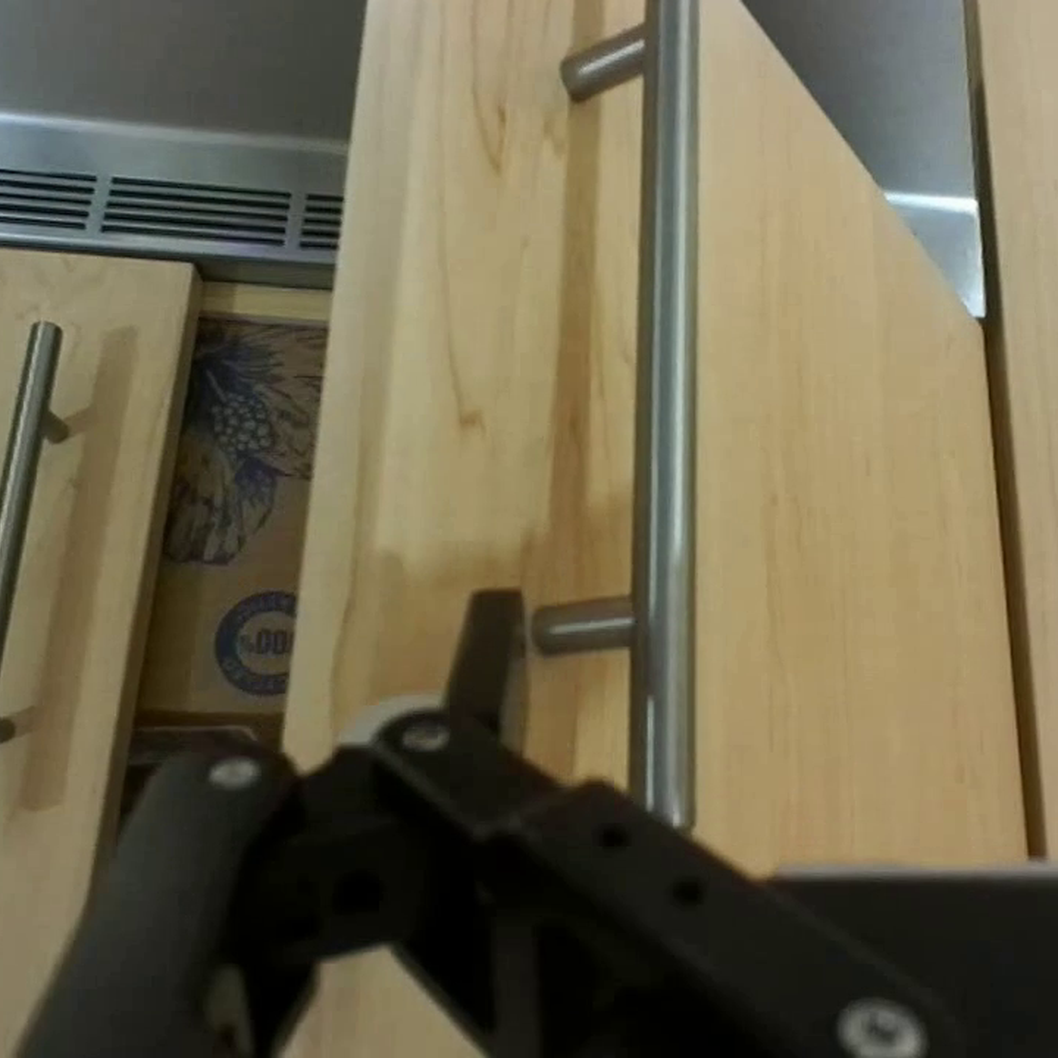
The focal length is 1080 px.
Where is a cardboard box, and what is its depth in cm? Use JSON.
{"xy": [219, 644], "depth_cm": 45.7}
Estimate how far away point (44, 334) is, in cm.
44.0
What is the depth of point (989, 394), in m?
0.508
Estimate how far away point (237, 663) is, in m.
0.456
